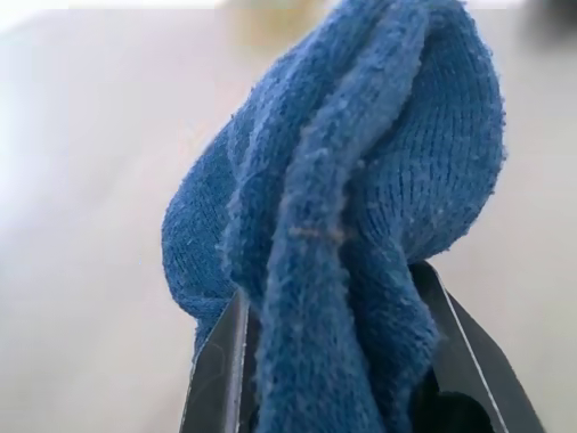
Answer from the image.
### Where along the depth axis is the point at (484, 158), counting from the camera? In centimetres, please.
Somewhere near 7.7 centimetres.

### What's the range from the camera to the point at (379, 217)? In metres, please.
Depth: 0.068 metres.

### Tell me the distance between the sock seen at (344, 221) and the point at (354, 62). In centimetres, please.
Roughly 2.4 centimetres.

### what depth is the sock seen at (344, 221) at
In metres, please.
I'd say 0.066 metres.

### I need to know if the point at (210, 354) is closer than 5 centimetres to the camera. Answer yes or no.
no

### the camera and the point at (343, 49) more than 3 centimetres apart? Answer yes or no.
yes

